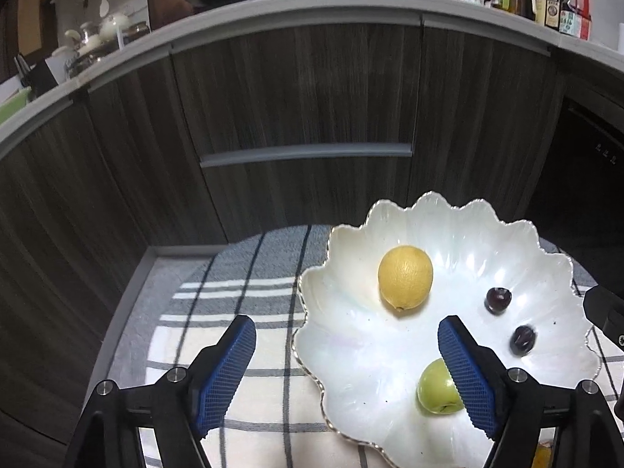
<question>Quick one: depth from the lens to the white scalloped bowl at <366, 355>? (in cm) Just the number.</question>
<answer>24.4</answer>
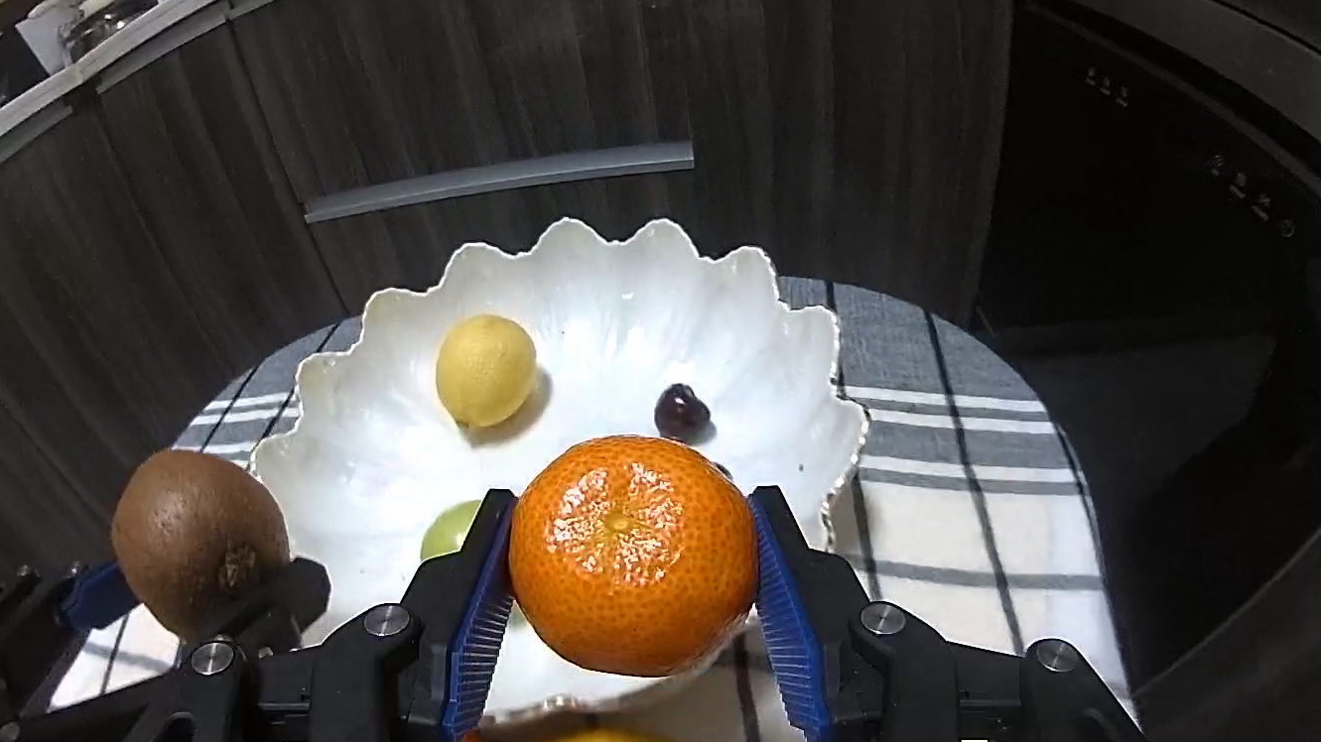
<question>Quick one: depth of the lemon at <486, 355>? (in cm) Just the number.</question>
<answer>30.7</answer>
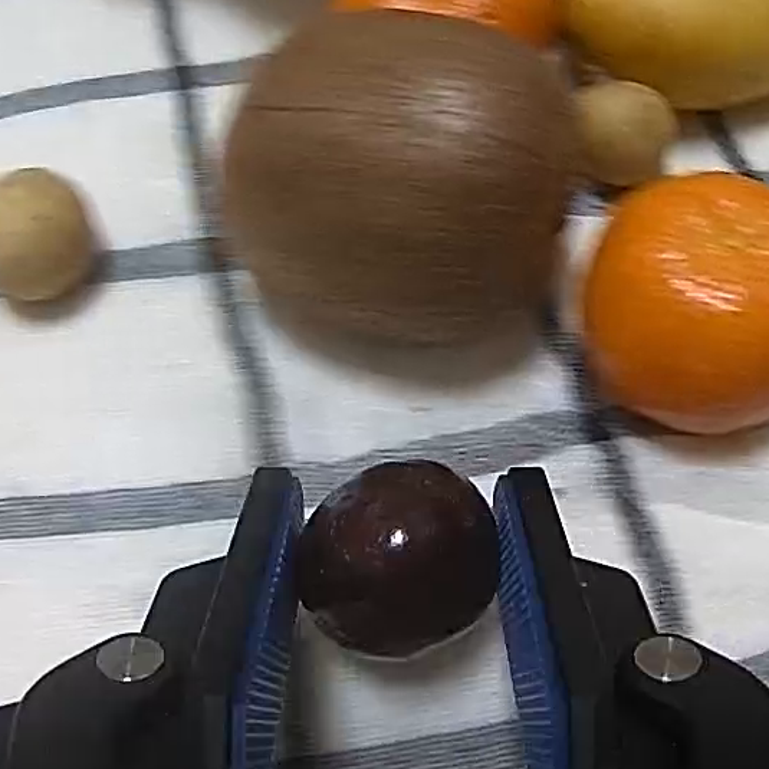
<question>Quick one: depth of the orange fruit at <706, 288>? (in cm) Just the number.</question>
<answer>13.1</answer>
